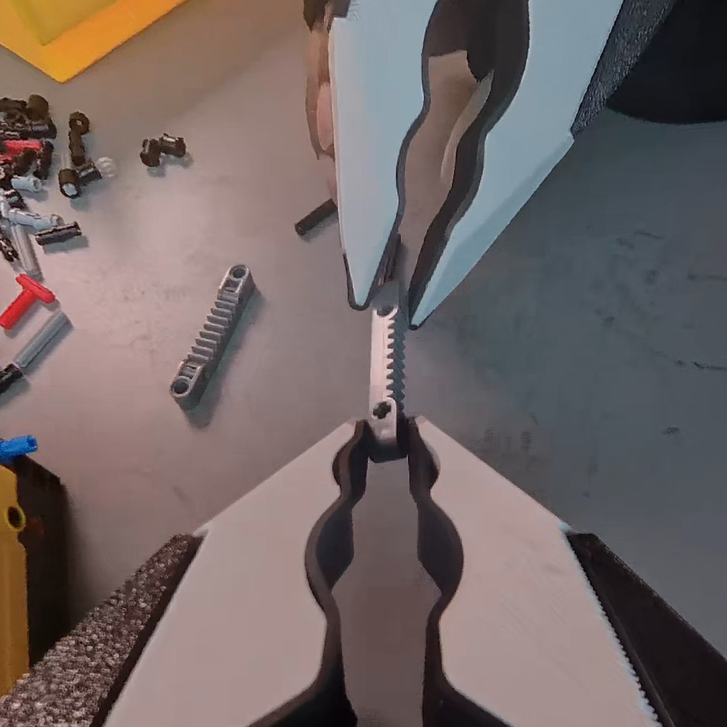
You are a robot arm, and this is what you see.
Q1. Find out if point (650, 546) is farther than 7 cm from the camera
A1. Yep

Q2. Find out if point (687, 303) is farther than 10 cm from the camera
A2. Yep

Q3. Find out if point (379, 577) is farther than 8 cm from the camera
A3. Yep

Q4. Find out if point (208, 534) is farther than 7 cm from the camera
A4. Yep

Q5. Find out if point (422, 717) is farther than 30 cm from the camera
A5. Nope

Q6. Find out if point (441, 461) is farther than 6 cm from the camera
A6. Yep

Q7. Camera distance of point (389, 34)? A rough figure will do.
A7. About 15 cm

